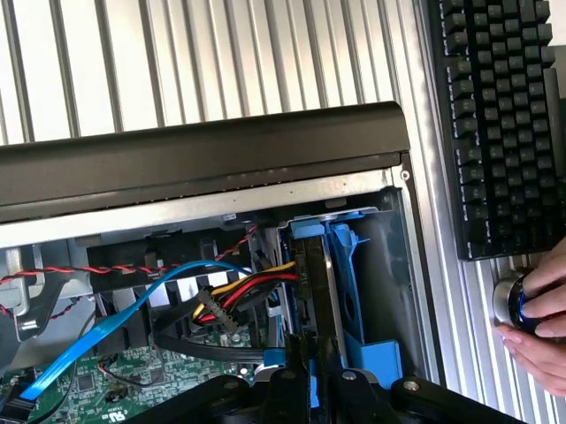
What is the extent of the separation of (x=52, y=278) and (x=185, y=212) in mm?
93

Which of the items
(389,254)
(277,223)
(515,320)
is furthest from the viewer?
(515,320)

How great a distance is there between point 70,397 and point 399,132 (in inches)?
13.02

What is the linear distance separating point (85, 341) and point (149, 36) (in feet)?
0.928

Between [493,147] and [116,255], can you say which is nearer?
[116,255]

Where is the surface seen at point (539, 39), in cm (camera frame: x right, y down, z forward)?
(26.6, -18.3, 35.6)

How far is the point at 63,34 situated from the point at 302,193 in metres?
0.304

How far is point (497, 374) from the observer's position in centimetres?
37.5

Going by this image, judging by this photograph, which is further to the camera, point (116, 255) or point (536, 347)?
point (536, 347)

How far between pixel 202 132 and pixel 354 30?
0.271 m

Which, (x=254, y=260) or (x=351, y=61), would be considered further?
(x=351, y=61)

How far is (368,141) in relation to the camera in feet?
0.587

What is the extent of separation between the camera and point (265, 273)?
0.164 meters

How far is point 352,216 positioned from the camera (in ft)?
0.703

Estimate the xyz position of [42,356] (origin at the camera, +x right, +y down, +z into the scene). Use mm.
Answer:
(-208, 122, 298)

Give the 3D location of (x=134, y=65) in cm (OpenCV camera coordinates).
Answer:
(-14.1, -14.3, 32.9)

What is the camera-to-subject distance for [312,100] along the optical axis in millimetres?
354

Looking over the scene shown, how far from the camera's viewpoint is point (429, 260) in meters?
0.368

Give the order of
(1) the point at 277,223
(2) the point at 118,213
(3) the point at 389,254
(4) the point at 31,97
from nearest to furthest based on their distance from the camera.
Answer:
(2) the point at 118,213 → (1) the point at 277,223 → (3) the point at 389,254 → (4) the point at 31,97

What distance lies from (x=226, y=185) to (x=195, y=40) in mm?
239

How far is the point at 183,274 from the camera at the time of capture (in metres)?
0.228

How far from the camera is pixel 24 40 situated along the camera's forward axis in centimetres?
31.6

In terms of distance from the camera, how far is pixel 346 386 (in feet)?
0.317
